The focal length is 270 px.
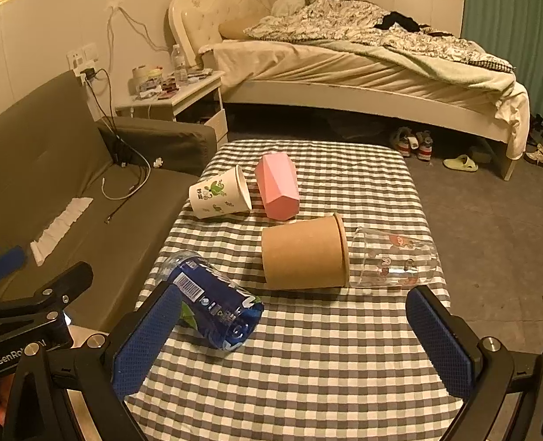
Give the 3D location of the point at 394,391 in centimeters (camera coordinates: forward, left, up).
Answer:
(21.4, -12.0, -17.8)

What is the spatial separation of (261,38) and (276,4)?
56.9 centimetres

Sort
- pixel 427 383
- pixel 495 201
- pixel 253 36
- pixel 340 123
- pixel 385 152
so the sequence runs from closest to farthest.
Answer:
pixel 427 383 → pixel 385 152 → pixel 495 201 → pixel 253 36 → pixel 340 123

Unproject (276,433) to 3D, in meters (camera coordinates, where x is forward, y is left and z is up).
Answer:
(0.199, 0.001, -0.205)

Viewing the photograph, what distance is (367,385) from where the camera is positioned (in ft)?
0.74

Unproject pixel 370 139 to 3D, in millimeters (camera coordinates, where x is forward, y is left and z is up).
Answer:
(1547, -609, 502)

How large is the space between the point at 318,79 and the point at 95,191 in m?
1.17

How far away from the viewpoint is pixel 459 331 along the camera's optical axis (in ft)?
0.22

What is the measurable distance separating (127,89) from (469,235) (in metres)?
1.78

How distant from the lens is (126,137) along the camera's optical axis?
899mm

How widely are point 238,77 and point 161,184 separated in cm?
86.9

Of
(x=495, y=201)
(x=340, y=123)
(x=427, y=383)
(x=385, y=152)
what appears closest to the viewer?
(x=427, y=383)

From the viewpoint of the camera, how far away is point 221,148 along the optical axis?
56.1 centimetres

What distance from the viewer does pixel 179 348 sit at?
269 mm

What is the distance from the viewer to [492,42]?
1566mm

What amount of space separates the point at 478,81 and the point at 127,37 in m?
1.77

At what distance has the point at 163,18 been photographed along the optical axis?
1.13 meters

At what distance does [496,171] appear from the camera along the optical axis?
4.099ft

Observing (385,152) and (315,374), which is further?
(385,152)

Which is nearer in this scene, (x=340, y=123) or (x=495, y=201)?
(x=495, y=201)

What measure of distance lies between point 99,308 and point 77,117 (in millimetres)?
725

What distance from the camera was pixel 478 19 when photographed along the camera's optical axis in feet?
4.88

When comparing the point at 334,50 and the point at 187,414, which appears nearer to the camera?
the point at 187,414
